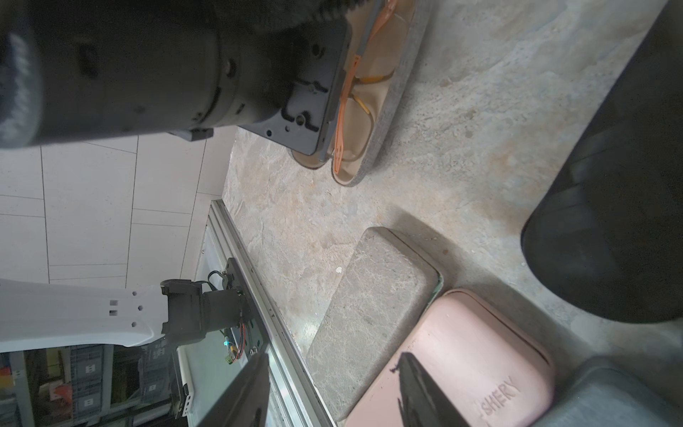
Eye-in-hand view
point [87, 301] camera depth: 28.9cm
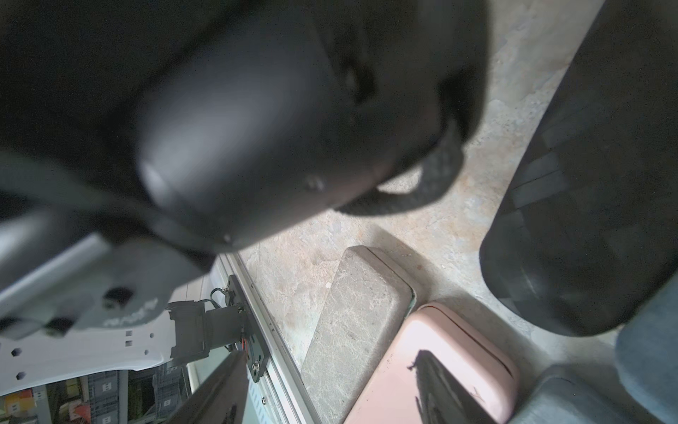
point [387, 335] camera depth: 17.6cm
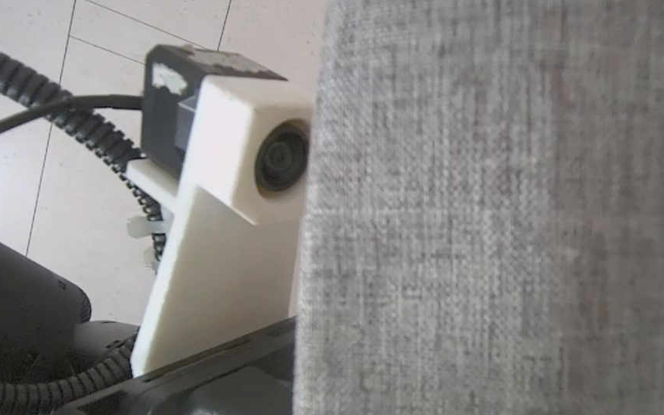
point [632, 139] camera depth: 5.8cm
